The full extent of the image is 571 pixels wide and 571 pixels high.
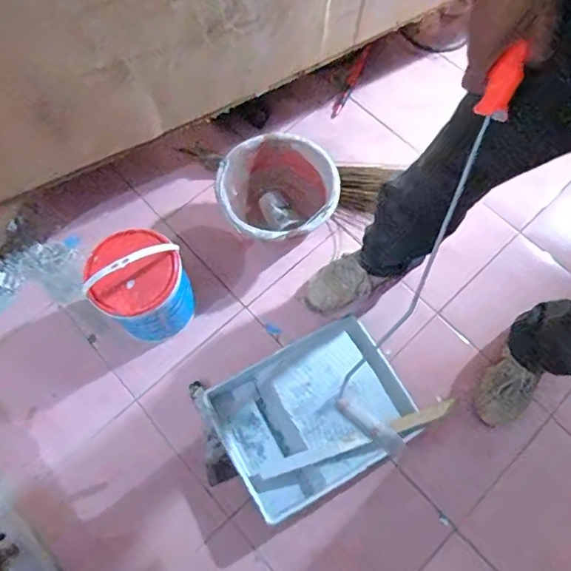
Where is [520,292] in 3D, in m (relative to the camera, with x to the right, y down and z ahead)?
(0.529, 0.016, 1.075)

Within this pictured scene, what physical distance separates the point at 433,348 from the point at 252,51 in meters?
0.708

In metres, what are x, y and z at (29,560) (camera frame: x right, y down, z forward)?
(-0.429, 0.462, 0.801)

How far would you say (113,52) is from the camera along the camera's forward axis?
746mm

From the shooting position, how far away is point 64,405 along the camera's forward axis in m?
0.974

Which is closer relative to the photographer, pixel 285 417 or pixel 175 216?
pixel 285 417

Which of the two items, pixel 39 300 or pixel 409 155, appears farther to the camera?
pixel 409 155

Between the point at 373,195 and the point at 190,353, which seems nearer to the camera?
the point at 190,353

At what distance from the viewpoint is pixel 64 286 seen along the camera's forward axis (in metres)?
1.061

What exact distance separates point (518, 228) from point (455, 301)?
10.32 inches

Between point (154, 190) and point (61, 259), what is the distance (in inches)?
10.57

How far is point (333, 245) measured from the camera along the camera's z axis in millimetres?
1098

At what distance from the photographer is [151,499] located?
888mm

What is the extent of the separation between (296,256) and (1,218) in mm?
615

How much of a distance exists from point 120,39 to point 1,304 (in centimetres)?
63.1

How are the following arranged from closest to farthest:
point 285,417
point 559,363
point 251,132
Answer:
point 559,363, point 285,417, point 251,132

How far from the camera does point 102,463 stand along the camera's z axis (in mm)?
919

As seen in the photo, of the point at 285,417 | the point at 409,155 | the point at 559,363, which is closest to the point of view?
the point at 559,363

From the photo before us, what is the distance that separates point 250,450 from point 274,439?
0.167 feet

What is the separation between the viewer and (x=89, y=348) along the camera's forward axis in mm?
1019

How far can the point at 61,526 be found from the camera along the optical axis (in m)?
0.847

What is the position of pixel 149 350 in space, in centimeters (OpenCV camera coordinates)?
(-28.9, 13.9, 100.9)

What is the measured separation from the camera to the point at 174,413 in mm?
956
